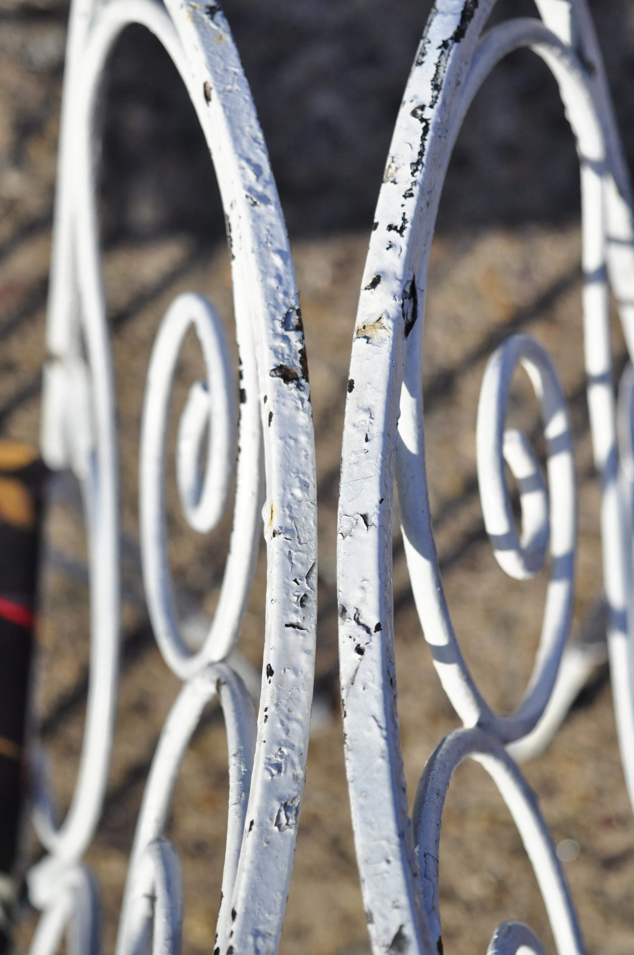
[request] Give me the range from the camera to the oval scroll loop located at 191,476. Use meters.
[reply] 0.34m or so.
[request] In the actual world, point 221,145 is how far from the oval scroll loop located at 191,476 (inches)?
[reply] About 4in.
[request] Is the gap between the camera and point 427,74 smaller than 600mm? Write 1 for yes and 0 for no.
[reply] 1
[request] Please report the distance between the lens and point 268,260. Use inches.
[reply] It's about 11in away.
